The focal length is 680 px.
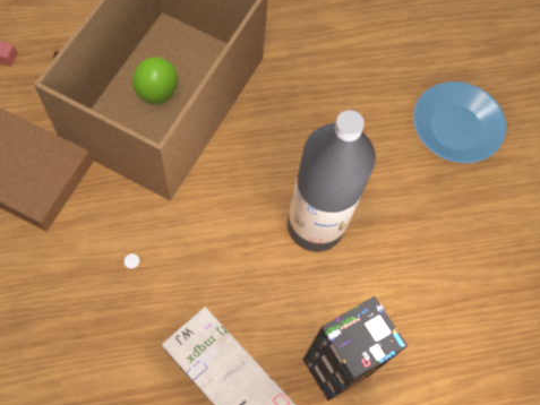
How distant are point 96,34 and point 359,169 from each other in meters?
0.459

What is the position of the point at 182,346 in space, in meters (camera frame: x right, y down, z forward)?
(-0.119, 0.197, 0.919)

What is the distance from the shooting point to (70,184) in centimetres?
101.7

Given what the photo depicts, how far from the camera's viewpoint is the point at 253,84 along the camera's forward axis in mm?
1133

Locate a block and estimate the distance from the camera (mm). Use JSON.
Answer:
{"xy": [5, 53], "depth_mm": 1097}

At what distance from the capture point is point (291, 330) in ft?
3.197

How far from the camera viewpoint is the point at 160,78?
104.4 cm

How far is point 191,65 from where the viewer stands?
1.138 metres

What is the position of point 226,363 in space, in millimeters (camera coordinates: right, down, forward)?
(-58, 218, 914)

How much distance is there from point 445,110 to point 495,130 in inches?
3.33

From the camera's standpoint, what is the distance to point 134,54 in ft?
3.737

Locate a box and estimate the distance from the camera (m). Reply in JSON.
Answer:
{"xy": [229, 378], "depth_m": 0.907}

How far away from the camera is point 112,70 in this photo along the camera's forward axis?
3.616ft

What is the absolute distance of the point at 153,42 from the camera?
1.151m
